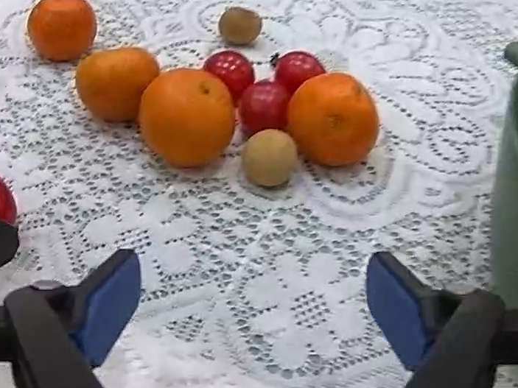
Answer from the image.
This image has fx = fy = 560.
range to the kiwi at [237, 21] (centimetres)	35.3
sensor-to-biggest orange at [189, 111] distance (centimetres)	24.8
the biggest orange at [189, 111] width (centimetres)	4.4
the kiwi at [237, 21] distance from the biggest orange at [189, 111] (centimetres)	12.3
